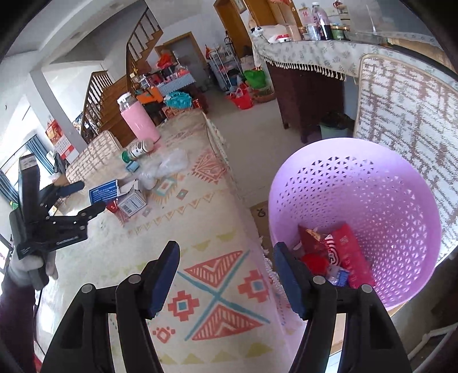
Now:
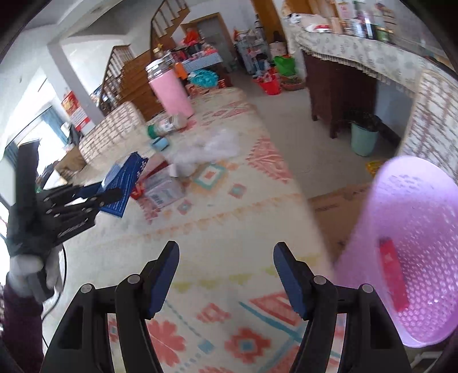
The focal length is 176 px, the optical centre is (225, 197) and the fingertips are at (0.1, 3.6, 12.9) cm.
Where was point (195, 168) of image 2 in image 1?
[154, 182]
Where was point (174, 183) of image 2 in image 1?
[138, 195]
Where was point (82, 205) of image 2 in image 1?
[75, 219]
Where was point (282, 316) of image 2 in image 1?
[207, 280]
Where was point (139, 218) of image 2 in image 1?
[116, 225]
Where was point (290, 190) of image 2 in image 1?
[218, 187]
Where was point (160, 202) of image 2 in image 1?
[129, 211]
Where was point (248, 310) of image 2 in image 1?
[183, 277]
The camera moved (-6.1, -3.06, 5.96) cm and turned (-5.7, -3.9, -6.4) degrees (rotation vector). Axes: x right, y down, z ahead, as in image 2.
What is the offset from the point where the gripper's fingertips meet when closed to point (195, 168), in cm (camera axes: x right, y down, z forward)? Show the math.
Same point in image 1: (154, 182)
Lens distortion: too large to triangulate
Depth by eye ≈ 25.9 cm
Right of the camera ≈ -4.6 cm
Down from the camera ≈ -4.4 cm
Offset = (right, down, depth) - fingertips = (-4.6, -4.4, 25.9) - (0.1, 3.6, 12.9) = (-4.7, -8.0, 13.0) cm
Between the fingers? no
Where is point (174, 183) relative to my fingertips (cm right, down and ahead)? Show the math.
Same point in image 1: (138, 195)
Lens distortion: too large to triangulate
Depth by eye ≈ 22.1 cm
Right of the camera ≈ -6.7 cm
Down from the camera ≈ -1.8 cm
Offset = (right, down, depth) - fingertips = (-6.7, -1.8, 22.1) - (0.1, 3.6, 12.9) = (-6.8, -5.4, 9.2) cm
Between the fingers? no
